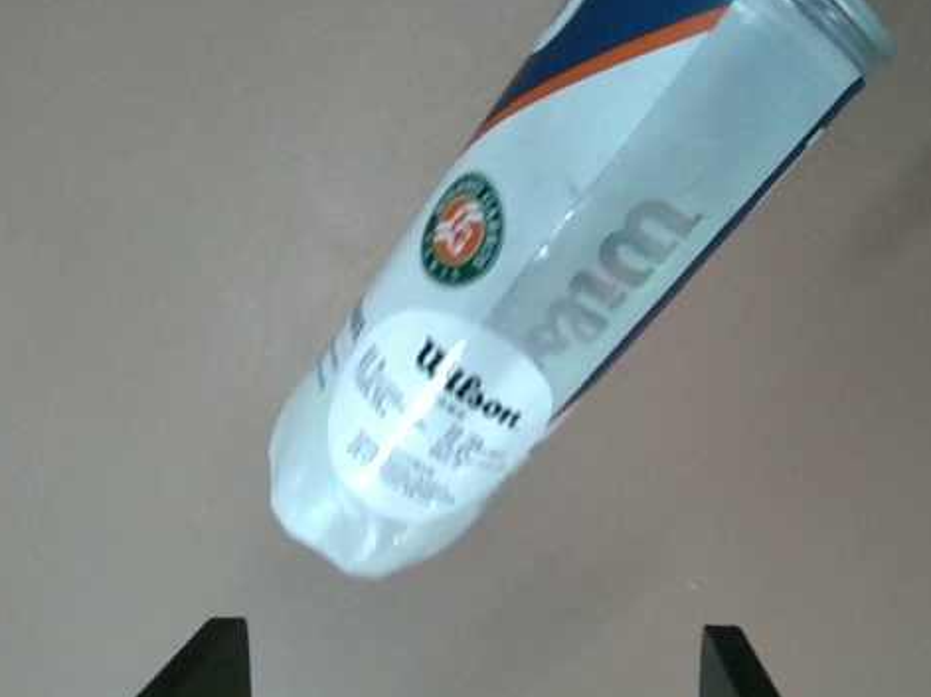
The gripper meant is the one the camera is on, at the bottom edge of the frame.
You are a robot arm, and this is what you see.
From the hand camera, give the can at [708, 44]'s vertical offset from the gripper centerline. Up 13 centimeters
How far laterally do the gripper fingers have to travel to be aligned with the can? Right 5 centimeters
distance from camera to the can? Around 17 centimeters
